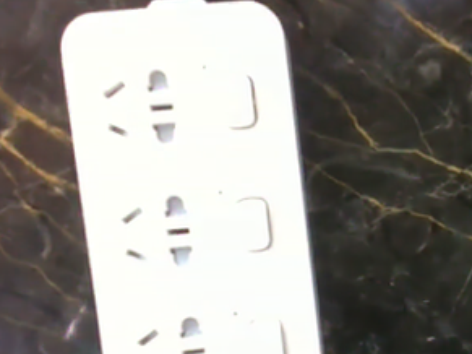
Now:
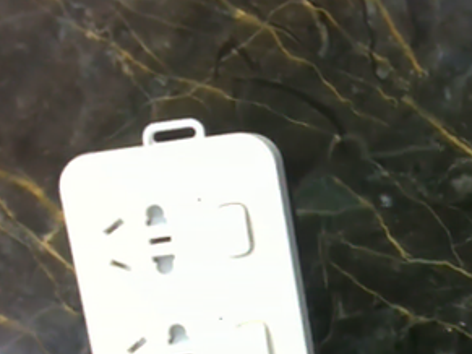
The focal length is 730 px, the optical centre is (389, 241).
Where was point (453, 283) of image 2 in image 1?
[423, 172]
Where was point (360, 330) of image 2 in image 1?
[331, 223]
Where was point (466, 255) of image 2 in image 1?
[435, 143]
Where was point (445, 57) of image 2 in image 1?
out of view
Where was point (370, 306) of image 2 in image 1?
[340, 198]
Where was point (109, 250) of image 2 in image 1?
moved
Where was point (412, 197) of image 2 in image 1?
[379, 84]
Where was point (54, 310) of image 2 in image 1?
[13, 210]
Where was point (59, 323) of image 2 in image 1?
[18, 223]
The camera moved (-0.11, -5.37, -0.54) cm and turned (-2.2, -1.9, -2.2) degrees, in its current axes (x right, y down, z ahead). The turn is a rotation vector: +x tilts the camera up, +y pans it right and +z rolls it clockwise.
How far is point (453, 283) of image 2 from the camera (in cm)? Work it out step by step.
In image 1: (423, 172)
Lens distortion: small
Corrected for the turn = (423, 172) rotated by (2.2, 1.9, 2.2) degrees = (451, 145)
Parallax in y = 145 - 283 = -138 px
Pixels from centre = 145 - 241 = -96 px
Depth = (focal length * move down - pixels from centre * move ahead) / parallax = (730 * (-5.37) - (-96) * (-0.54)) / (-138) = (-3920.1 - 51.84) / (-138) = -3971.94 / (-138) = 28.8 cm
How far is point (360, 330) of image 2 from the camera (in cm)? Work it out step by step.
In image 1: (331, 223)
Lens distortion: small
Corrected for the turn = (331, 223) rotated by (2.2, 1.9, 2.2) degrees = (356, 193)
Parallax in y = 193 - 330 = -137 px
Pixels from centre = 193 - 241 = -48 px
Depth = (focal length * move down - pixels from centre * move ahead) / parallax = (730 * (-5.37) - (-48) * (-0.54)) / (-137) = (-3920.1 - 25.92) / (-137) = -3946.02 / (-137) = 28.8 cm
